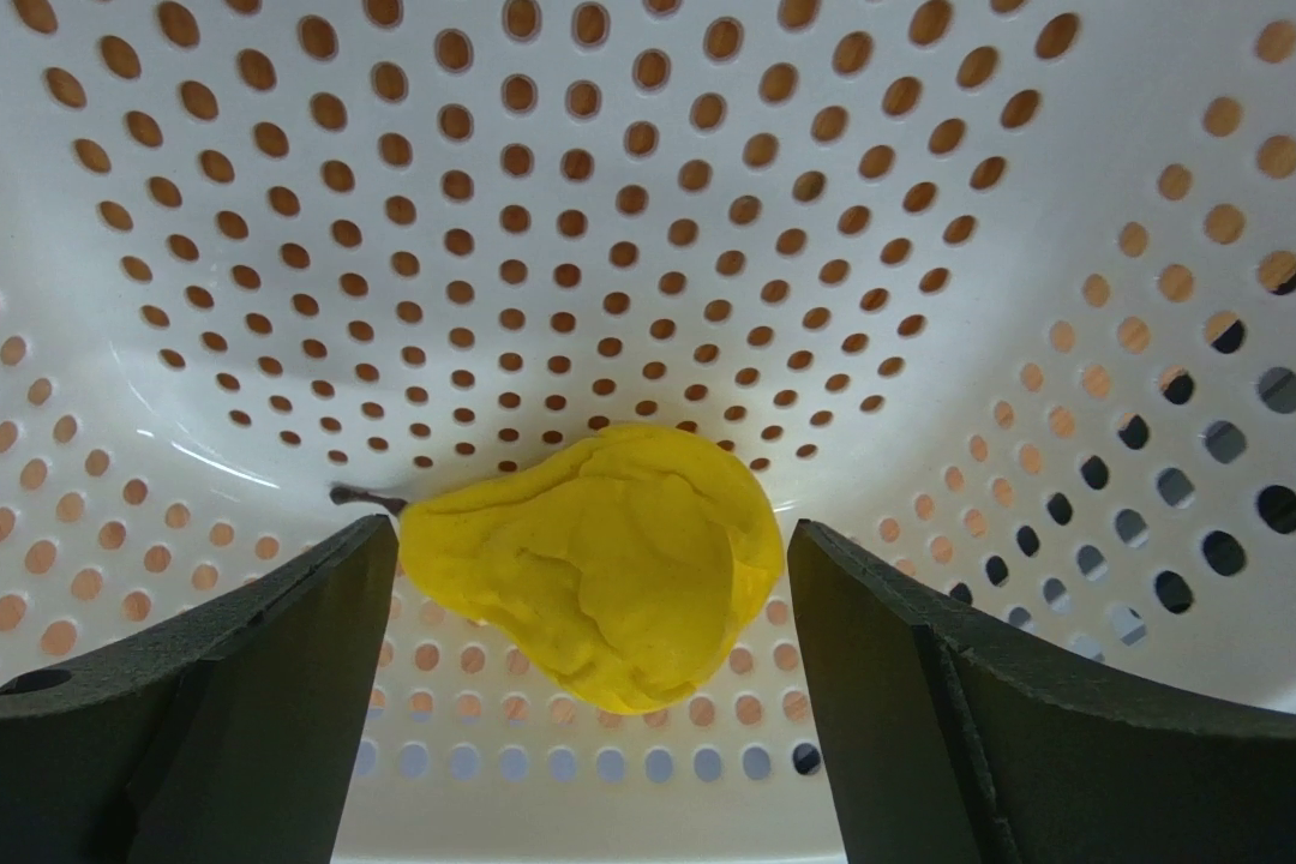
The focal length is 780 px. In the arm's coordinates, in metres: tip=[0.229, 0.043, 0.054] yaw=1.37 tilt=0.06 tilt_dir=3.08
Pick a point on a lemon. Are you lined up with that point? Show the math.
Lemon: pixel (594, 569)
Going straight down, the gripper lands at: (594, 500)
Offset right in the image: about -0.001 m
Offset up in the image: about -0.007 m
Image right, in the arm's axes = (cos(yaw), sin(yaw)) = (cos(1.37), sin(1.37)) = (0.199, 0.980)
Image up, in the arm's axes = (-sin(yaw), cos(yaw)) = (-0.980, 0.199)
Move = offset right * image right + offset up * image up = -0.001 * (0.199, 0.980) + (-0.007) * (-0.980, 0.199) = (0.007, -0.002) m
Target = tip + move = (0.229, 0.043) + (0.007, -0.002) = (0.236, 0.041) m
Length of the move = sqrt(0.007^2 + (-0.002)^2) = 0.007 m
Lined up (within 0.02 m)? 0.007 < 0.02, so yes
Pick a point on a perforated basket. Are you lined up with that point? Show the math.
Perforated basket: pixel (540, 216)
Going straight down, the gripper lands at: (594, 500)
Offset right in the image: about -0.012 m
Offset up in the image: about 0.043 m
Image right, in the arm's axes = (cos(yaw), sin(yaw)) = (cos(1.37), sin(1.37)) = (0.199, 0.980)
Image up, in the arm's axes = (-sin(yaw), cos(yaw)) = (-0.980, 0.199)
Move = offset right * image right + offset up * image up = -0.012 * (0.199, 0.980) + 0.043 * (-0.980, 0.199) = (-0.045, -0.003) m
Target = tip + move = (0.229, 0.043) + (-0.045, -0.003) = (0.184, 0.040) m
Length of the move = sqrt((-0.045)^2 + (-0.003)^2) = 0.045 m
Lined up (within 0.02 m)? 0.045 >= 0.02, so no
